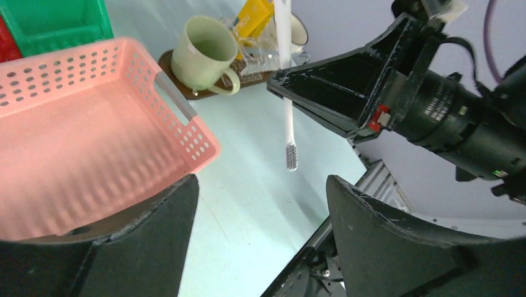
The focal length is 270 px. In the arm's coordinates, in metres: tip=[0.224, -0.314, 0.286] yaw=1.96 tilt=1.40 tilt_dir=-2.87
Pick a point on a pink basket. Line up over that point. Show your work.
Pink basket: at (99, 146)
Where the gripper would land: (151, 246)
Error right in the picture: about -0.093 m
Error up in the picture: about 0.124 m
Picture right, in the arm's axes = (cos(yaw), sin(yaw)) = (cos(1.96), sin(1.96)) = (-0.379, 0.925)
Picture up, in the arm's axes = (-sin(yaw), cos(yaw)) = (-0.925, -0.379)
Move = error right * picture right + error up * picture up = -0.093 * (-0.379, 0.925) + 0.124 * (-0.925, -0.379) = (-0.079, -0.133) m
Target = tip + move = (0.224, -0.314) + (-0.079, -0.133) = (0.145, -0.447) m
Distance to move = sqrt((-0.079)^2 + (-0.133)^2) = 0.155 m
Lined up to begin with (within 0.02 m)? 0.155 >= 0.02, so no
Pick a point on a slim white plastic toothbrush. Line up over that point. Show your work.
Slim white plastic toothbrush: at (283, 12)
Where the gripper would land: (151, 246)
Error right in the picture: about 0.013 m
Error up in the picture: about 0.145 m
Picture right, in the arm's axes = (cos(yaw), sin(yaw)) = (cos(1.96), sin(1.96)) = (-0.379, 0.925)
Picture up, in the arm's axes = (-sin(yaw), cos(yaw)) = (-0.925, -0.379)
Move = error right * picture right + error up * picture up = 0.013 * (-0.379, 0.925) + 0.145 * (-0.925, -0.379) = (-0.139, -0.043) m
Target = tip + move = (0.224, -0.314) + (-0.139, -0.043) = (0.085, -0.357) m
Distance to move = sqrt((-0.139)^2 + (-0.043)^2) = 0.145 m
Lined up to begin with (within 0.02 m)? 0.145 >= 0.02, so no
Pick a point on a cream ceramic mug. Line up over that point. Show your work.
Cream ceramic mug: at (216, 51)
Where the gripper would land: (151, 246)
Error right in the picture: about 0.031 m
Error up in the picture: about 0.313 m
Picture right, in the arm's axes = (cos(yaw), sin(yaw)) = (cos(1.96), sin(1.96)) = (-0.379, 0.925)
Picture up, in the arm's axes = (-sin(yaw), cos(yaw)) = (-0.925, -0.379)
Move = error right * picture right + error up * picture up = 0.031 * (-0.379, 0.925) + 0.313 * (-0.925, -0.379) = (-0.301, -0.090) m
Target = tip + move = (0.224, -0.314) + (-0.301, -0.090) = (-0.077, -0.404) m
Distance to move = sqrt((-0.301)^2 + (-0.090)^2) = 0.314 m
Lined up to begin with (within 0.02 m)? 0.314 >= 0.02, so no
